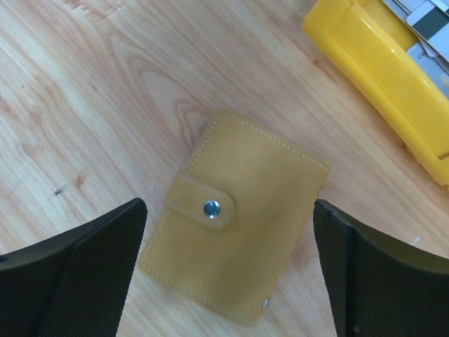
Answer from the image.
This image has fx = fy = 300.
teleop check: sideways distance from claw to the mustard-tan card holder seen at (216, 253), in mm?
left by 8
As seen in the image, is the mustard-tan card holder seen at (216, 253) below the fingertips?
yes
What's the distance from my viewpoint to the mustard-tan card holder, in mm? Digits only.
168
